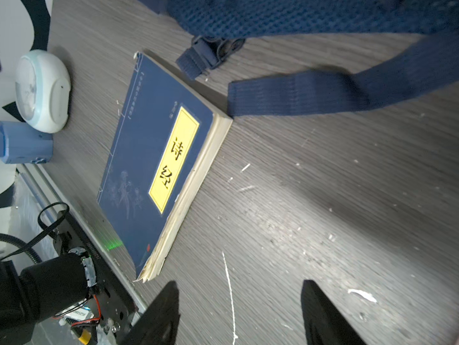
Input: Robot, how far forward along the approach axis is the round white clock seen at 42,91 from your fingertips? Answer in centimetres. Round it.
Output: 23
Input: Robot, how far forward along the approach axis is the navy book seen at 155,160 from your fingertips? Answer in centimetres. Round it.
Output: 12
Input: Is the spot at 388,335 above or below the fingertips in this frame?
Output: below
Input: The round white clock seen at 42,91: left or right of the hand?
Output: left
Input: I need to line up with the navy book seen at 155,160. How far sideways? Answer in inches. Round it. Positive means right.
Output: -3
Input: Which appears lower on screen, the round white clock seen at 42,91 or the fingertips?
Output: the fingertips
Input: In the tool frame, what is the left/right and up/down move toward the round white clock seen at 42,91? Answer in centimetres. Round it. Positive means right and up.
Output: (-28, 5)
